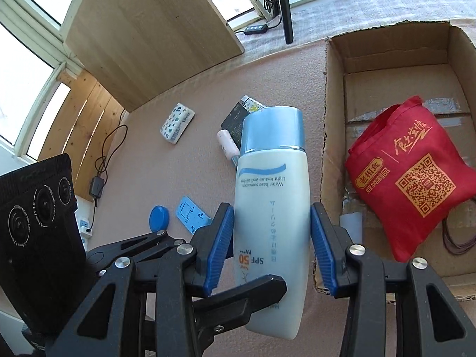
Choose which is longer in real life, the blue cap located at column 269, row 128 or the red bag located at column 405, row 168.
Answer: The red bag.
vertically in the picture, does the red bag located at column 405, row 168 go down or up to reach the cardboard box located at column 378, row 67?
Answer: Up.
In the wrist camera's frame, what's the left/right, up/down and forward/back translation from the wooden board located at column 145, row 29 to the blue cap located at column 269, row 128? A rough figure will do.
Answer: Right by 0.30 m / down by 0.28 m / back by 0.27 m.
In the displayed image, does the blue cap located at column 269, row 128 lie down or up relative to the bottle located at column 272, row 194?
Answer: Up.
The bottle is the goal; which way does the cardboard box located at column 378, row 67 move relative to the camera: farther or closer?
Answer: Closer.
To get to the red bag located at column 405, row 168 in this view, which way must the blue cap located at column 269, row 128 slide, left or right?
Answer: Right.
